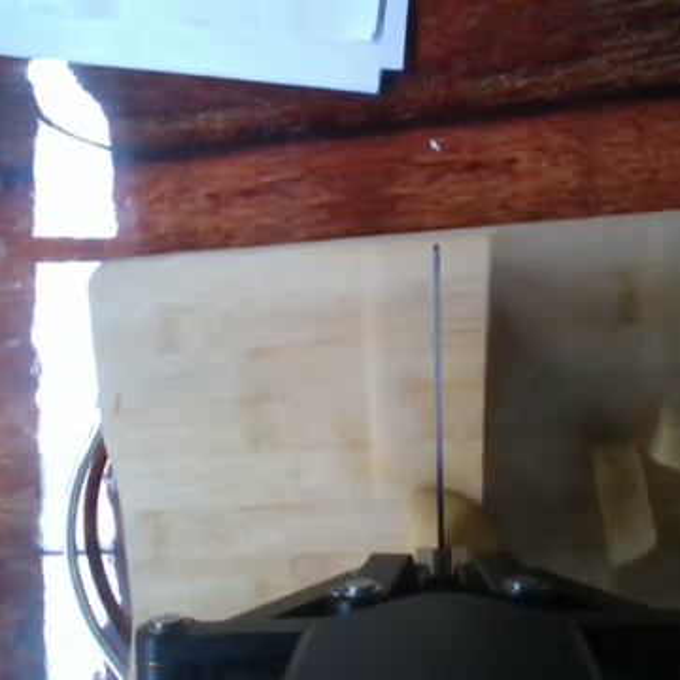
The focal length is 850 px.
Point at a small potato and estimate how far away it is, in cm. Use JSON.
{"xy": [629, 529], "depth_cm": 29.7}
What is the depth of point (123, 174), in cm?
34.3
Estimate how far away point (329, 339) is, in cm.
32.0
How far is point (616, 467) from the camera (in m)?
0.304
